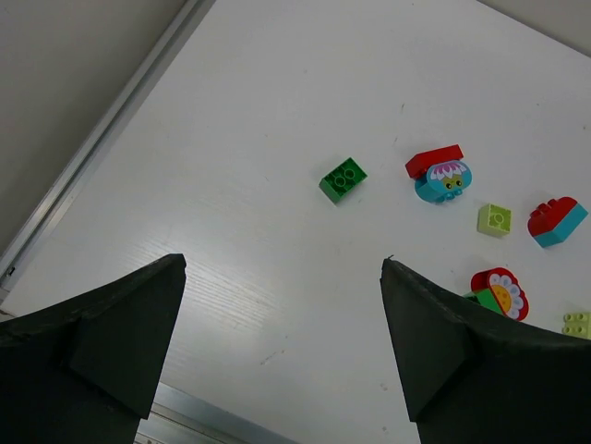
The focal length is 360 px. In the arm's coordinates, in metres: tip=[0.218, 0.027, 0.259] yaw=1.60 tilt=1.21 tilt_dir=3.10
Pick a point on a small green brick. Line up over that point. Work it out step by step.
Small green brick: pixel (337, 184)
Where the gripper would land: (246, 314)
Offset right in the image ≈ 0.099 m
Offset up in the image ≈ 0.150 m
Image right, in the arm's axes = (cos(yaw), sin(yaw)) = (cos(1.60), sin(1.60)) = (-0.029, 1.000)
Image up, in the arm's axes = (-sin(yaw), cos(yaw)) = (-1.000, -0.029)
Move = offset right × image right + offset up × image up = 0.099 × (-0.029, 1.000) + 0.150 × (-1.000, -0.029) = (-0.153, 0.095) m
New position = tip + move = (0.218, 0.027) + (-0.153, 0.095) = (0.065, 0.122) m
Length of the move = √((-0.153)² + 0.095²) = 0.180 m
Lined up to begin with (within 0.02 m)? 0.180 ≥ 0.02, so no
